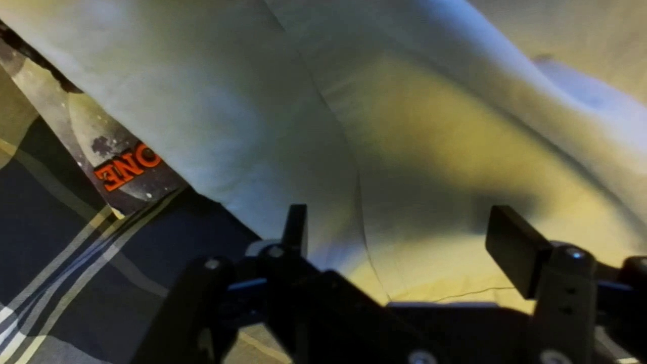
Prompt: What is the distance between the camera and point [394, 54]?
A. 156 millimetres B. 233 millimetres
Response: A

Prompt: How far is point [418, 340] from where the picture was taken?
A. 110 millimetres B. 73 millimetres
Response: B

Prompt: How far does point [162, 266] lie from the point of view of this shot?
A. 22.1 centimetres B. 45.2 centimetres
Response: A

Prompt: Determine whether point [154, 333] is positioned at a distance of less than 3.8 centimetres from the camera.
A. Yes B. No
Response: B

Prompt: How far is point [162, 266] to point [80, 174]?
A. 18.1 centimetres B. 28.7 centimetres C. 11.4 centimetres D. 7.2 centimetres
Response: D

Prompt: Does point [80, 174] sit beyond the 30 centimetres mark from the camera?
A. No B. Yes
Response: A

